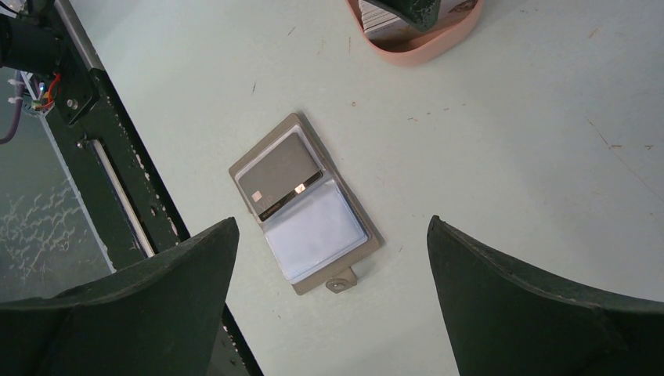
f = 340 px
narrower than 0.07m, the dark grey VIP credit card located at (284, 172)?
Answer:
Yes
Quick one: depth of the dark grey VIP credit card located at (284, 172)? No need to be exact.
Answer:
About 34cm
